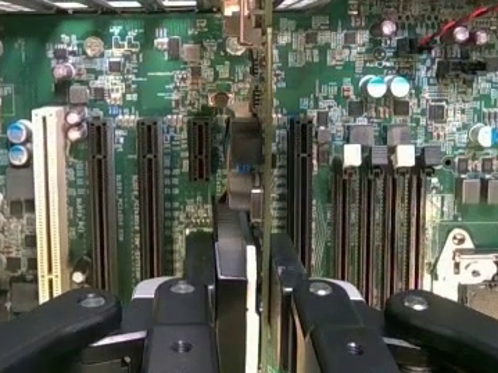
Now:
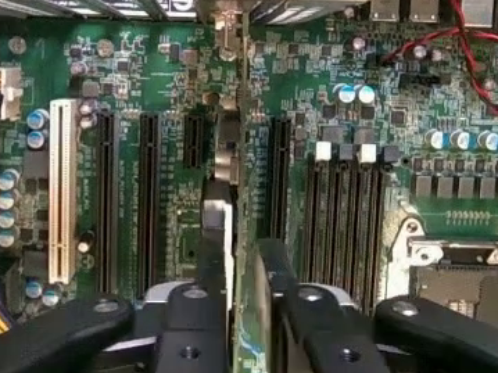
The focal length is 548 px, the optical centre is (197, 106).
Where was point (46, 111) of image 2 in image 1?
[29, 122]
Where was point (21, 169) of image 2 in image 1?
[4, 190]
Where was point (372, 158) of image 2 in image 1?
[410, 161]
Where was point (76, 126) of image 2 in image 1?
[64, 138]
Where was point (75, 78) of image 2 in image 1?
[61, 82]
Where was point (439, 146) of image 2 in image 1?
[487, 143]
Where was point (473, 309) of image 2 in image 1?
out of view
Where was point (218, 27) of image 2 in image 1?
[228, 13]
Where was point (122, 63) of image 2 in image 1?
[114, 62]
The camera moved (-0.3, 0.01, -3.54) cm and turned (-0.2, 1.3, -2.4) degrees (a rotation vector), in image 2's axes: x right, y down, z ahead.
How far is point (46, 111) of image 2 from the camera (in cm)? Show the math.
Same point in image 1: (29, 122)
Lens distortion: small
Without the rotation = (29, 122) rotated by (0.2, -1.3, 2.4) degrees = (15, 113)
Shift in x = 15 - 46 = -31 px
Pixels from centre = 15 - 197 = -182 px
Depth = (focal length × move right - pixels from centre × move ahead) / shift = (548 × (-0.3) - (-182) × (-3.54)) / (-31) = (-164.4 - 644.28) / (-31) = -808.68 / (-31) = 26.1 cm
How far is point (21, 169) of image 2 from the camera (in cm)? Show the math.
Same point in image 1: (4, 190)
Lens distortion: small
Without the rotation = (4, 190) rotated by (0.2, -1.3, 2.4) degrees = (-13, 180)
Shift in x = -13 - 21 = -34 px
Pixels from centre = -13 - 197 = -210 px
Depth = (focal length × move right - pixels from centre × move ahead) / shift = (548 × (-0.3) - (-210) × (-3.54)) / (-34) = (-164.4 - 743.4) / (-34) = -907.8 / (-34) = 26.7 cm
